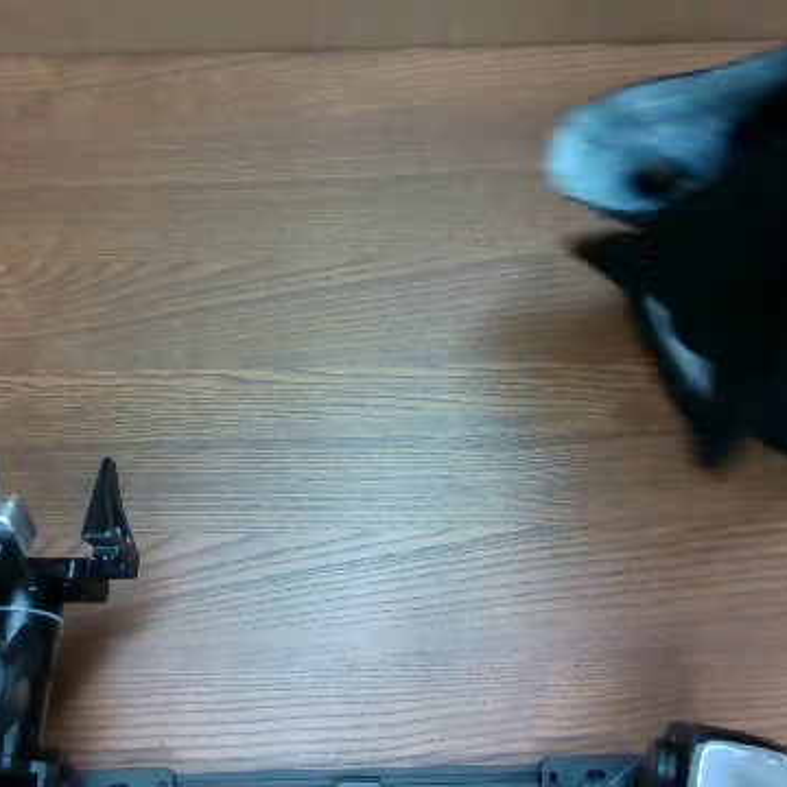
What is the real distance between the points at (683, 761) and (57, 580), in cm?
45.3
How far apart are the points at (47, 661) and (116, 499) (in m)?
0.126
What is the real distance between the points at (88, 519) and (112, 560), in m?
0.036
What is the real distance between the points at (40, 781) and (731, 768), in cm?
44.0
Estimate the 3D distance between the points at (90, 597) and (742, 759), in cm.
45.0
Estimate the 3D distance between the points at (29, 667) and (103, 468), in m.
0.148
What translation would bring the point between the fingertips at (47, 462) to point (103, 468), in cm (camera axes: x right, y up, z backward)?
4.8, -0.3, 2.5
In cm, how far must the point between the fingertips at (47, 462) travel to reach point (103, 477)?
5.9
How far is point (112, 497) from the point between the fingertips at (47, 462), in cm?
6.0
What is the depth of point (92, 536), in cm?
68.5
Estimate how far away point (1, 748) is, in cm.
62.1
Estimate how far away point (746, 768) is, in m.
0.615
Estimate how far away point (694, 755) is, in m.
0.680
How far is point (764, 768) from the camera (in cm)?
60.2
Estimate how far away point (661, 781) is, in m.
0.703
